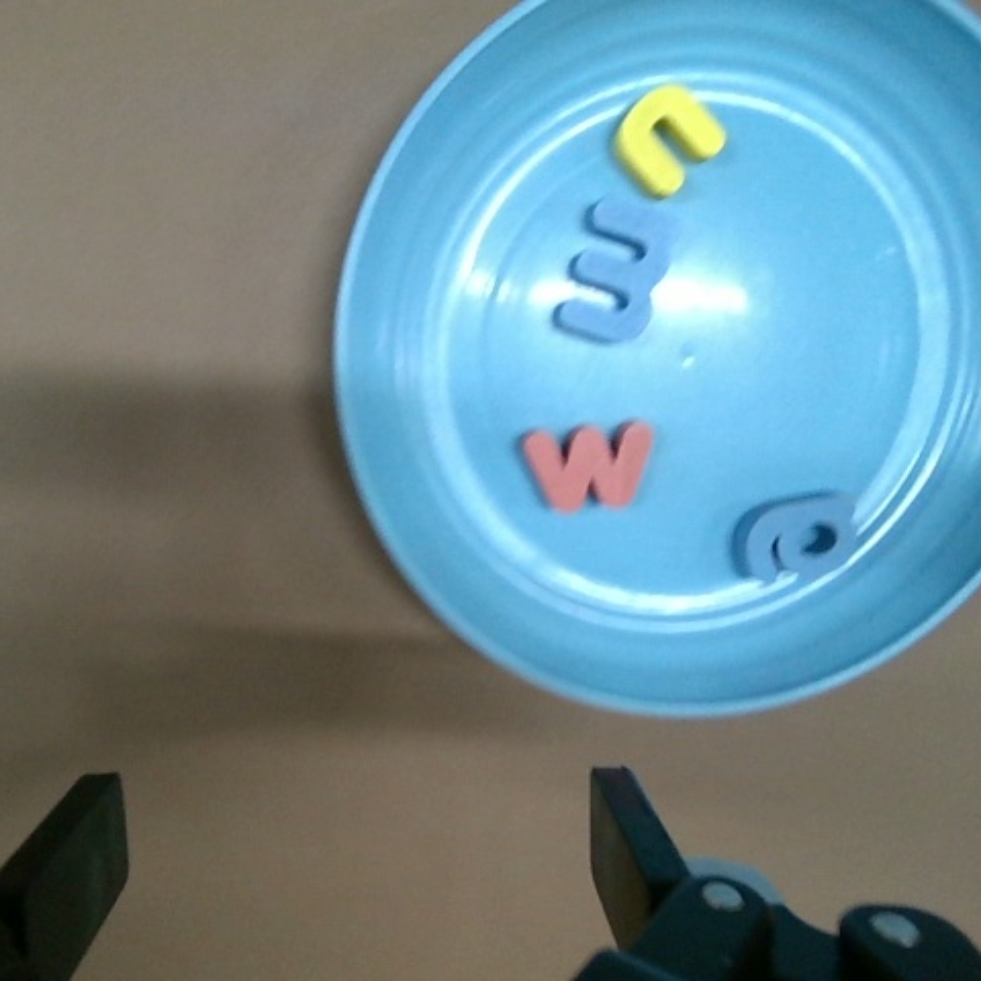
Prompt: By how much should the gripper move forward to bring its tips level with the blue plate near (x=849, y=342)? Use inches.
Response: 2.6 inches more.

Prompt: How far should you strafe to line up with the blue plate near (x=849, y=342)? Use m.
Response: 0.134 meters right.

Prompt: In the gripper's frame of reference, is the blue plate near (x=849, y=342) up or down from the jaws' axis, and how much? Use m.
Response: The gripper should go 0.095 meters up.

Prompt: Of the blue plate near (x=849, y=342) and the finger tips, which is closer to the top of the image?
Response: The blue plate near (x=849, y=342) is nearer the top of the image than the finger tips.

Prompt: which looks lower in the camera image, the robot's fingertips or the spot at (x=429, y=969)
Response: In the camera image, the spot at (x=429, y=969) appears lower than the robot's fingertips.

